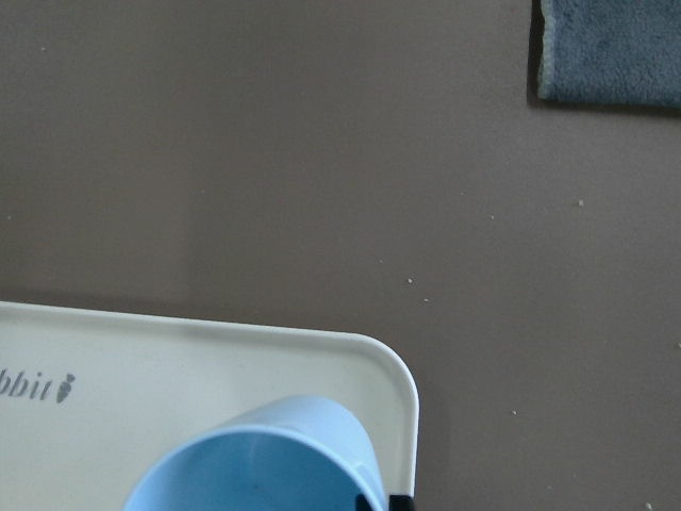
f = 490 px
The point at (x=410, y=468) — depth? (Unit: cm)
I'd say 24.0 centimetres.
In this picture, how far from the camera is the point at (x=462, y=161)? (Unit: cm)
About 26.4 centimetres.
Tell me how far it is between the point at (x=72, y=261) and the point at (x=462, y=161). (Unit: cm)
Roughly 22.9 centimetres.
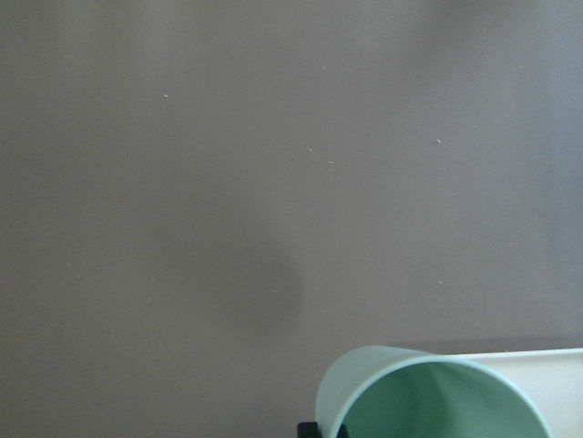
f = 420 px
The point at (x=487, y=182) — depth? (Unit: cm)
I'd say 33.0 centimetres.
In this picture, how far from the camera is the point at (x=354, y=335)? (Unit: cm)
About 29.9 centimetres.
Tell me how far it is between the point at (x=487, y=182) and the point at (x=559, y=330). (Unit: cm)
Roughly 12.5 centimetres.
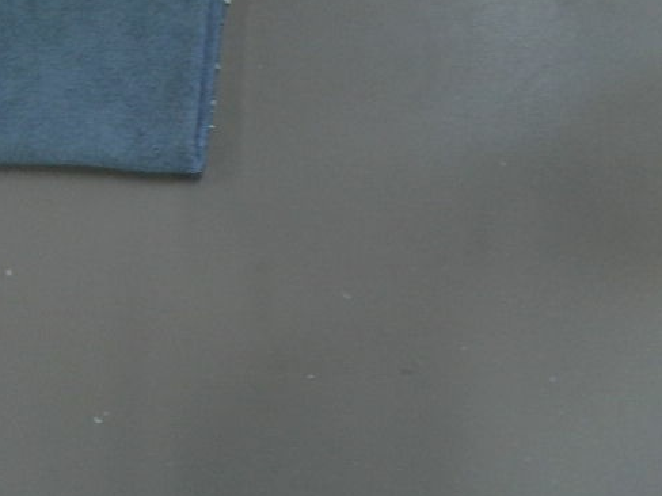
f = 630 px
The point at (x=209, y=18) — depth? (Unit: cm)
I'd say 29.8 centimetres.
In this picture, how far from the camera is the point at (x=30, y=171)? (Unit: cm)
About 31.7 centimetres.
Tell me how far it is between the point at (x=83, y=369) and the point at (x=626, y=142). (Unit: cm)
Roughly 27.2 centimetres.
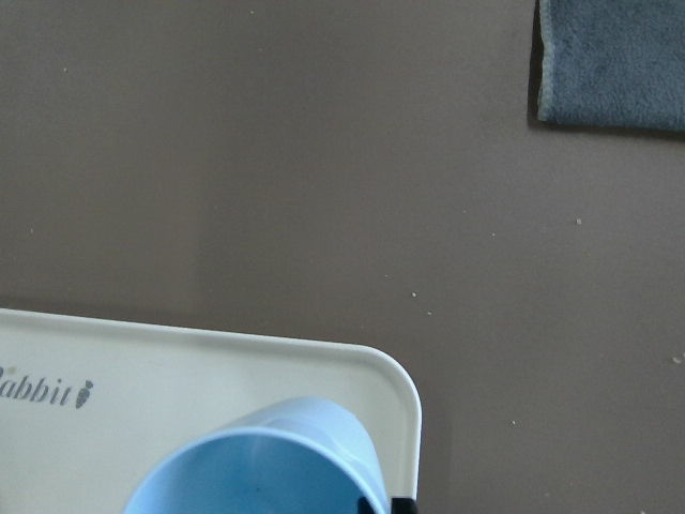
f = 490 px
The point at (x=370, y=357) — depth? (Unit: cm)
I'd say 26.4 centimetres.
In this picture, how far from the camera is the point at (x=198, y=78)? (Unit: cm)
About 31.0 centimetres.
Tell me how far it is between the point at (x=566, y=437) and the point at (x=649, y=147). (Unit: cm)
Roughly 16.0 centimetres.
